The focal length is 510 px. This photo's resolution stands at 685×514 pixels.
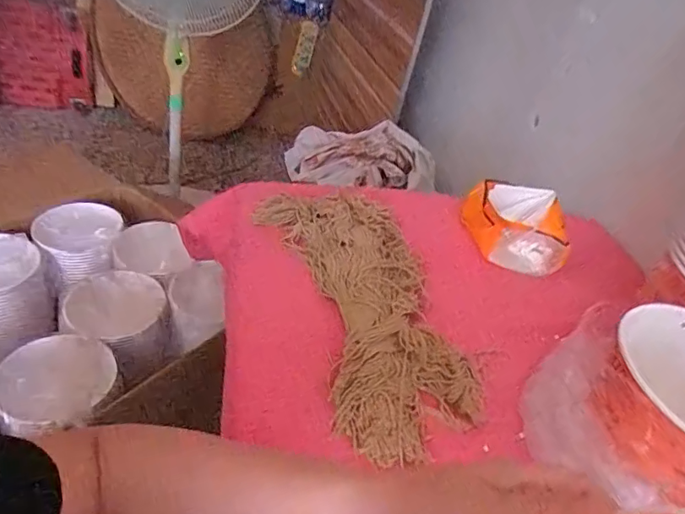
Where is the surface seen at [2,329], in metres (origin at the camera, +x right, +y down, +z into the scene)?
(-0.625, 0.133, 0.927)

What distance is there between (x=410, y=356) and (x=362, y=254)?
14.3 centimetres

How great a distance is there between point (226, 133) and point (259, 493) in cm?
234.3

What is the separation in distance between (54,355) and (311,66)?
188.1cm

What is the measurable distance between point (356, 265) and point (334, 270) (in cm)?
2.6

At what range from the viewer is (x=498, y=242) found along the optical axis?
0.702m

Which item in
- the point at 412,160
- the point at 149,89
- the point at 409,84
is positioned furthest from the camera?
the point at 149,89

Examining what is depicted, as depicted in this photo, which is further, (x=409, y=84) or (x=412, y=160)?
(x=409, y=84)

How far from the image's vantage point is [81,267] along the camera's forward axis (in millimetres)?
971

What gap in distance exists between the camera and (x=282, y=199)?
2.217ft

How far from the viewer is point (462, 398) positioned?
476mm

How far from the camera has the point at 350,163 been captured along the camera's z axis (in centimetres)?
127.5

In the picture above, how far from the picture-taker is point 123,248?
39.22 inches

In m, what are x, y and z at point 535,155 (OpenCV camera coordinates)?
(0.488, -0.257, 1.275)

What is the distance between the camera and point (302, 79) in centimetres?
237.1

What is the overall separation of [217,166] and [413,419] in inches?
92.93

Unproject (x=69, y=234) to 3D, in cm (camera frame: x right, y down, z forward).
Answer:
(-54.1, -4.4, 100.3)

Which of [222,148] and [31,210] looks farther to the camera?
[222,148]

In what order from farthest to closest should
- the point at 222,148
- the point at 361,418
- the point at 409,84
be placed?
the point at 222,148 → the point at 409,84 → the point at 361,418

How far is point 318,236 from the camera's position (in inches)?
24.54

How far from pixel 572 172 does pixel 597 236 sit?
0.567 m

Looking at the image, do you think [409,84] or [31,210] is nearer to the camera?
[31,210]

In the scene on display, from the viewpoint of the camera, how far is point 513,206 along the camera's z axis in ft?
2.322
